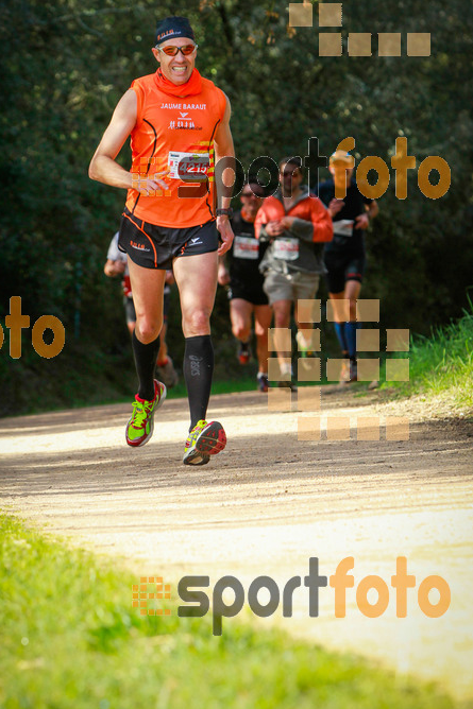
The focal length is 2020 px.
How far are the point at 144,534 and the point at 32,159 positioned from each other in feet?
95.1

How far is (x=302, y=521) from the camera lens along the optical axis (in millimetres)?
8152

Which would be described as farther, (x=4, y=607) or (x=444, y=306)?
(x=444, y=306)

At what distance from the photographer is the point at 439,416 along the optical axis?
14.9 metres

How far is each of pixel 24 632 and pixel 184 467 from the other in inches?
259

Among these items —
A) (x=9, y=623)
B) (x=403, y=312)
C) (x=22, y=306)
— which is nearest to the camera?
(x=9, y=623)

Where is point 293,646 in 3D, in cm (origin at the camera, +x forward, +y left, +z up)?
(496, -14, -72)

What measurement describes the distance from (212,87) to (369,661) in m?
7.36

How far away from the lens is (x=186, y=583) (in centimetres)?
634

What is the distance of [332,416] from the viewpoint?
15.9m

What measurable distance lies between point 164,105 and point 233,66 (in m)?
33.3

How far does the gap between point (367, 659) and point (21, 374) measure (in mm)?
33904

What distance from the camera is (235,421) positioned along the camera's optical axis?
56.0ft

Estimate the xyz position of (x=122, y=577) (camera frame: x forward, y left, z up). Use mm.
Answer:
(6373, 359, -706)

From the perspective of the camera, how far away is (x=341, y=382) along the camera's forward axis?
21.6m

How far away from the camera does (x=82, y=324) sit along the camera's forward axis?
4509 centimetres

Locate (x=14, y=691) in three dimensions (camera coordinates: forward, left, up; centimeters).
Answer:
(464, 51, -77)

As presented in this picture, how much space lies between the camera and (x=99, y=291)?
146ft

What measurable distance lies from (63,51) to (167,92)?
93.6 feet

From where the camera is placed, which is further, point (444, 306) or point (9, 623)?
point (444, 306)

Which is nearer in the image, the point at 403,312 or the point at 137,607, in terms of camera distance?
the point at 137,607

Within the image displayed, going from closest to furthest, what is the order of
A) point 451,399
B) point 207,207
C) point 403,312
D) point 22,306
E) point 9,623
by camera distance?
point 9,623 < point 207,207 < point 451,399 < point 22,306 < point 403,312

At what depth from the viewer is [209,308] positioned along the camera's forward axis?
11.7 m
